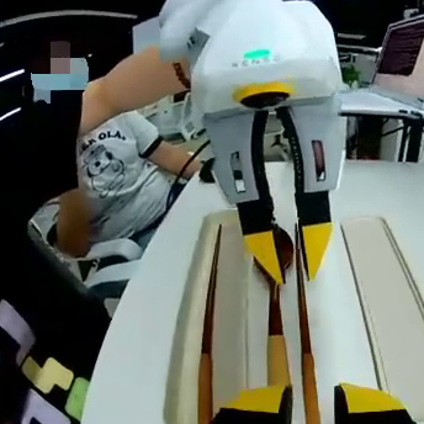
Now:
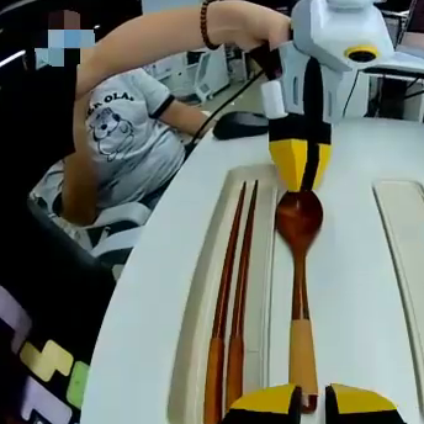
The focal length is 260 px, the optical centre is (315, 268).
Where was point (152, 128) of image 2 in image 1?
[141, 168]
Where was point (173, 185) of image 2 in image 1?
[164, 224]
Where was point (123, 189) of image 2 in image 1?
[113, 225]
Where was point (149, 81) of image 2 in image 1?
[140, 121]
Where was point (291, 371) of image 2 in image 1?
[269, 380]
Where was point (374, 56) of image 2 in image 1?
moved
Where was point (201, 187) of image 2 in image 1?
[189, 227]
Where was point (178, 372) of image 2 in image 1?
[171, 382]
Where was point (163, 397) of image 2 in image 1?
[158, 403]
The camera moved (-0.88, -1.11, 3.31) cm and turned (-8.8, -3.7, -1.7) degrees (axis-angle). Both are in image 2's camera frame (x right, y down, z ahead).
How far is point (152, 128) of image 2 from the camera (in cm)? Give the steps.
Match in image 1: (141, 168)
Lens distortion: too large to triangulate
Estimated depth ≈ 51.3 cm
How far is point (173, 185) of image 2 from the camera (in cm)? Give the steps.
Match in image 1: (164, 224)
Lens distortion: too large to triangulate
Estimated depth ≈ 27.5 cm
